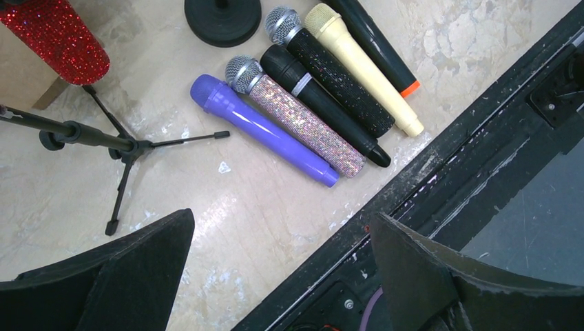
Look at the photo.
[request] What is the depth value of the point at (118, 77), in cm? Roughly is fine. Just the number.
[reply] 42
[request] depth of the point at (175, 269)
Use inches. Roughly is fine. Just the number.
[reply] 5
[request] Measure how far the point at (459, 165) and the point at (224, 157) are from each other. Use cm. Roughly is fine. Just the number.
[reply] 36
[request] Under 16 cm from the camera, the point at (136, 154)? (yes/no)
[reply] no
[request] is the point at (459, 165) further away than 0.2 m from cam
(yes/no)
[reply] yes
